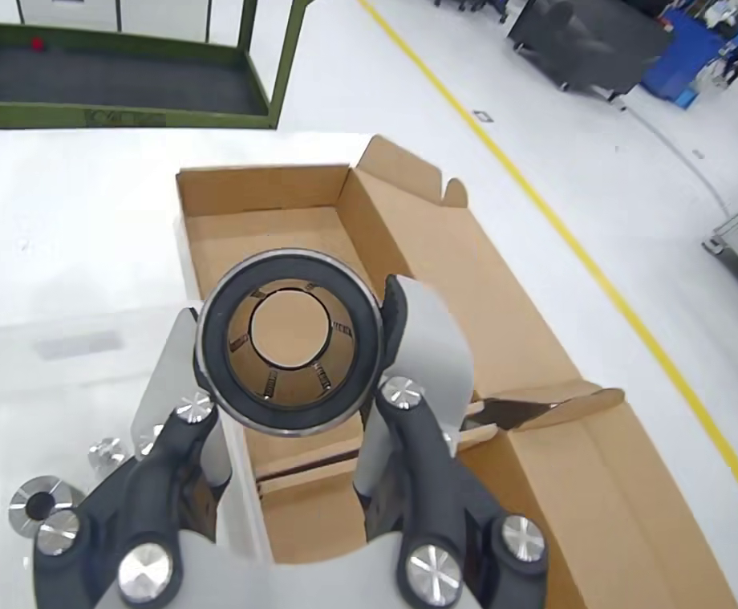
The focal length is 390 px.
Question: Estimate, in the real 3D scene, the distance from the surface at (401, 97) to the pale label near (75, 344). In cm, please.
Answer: 227 centimeters.

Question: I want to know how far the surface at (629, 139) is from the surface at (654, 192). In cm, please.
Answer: 73 centimeters.

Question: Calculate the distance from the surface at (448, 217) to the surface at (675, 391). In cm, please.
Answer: 150 centimeters.

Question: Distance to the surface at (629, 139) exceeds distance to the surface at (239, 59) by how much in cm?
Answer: 214 centimeters.

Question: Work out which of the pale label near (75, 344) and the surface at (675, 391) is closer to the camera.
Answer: The pale label near (75, 344).

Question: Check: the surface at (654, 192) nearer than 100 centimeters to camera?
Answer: No.

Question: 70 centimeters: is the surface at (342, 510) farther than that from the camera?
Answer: No.

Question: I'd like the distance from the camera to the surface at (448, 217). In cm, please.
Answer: 62 centimeters.

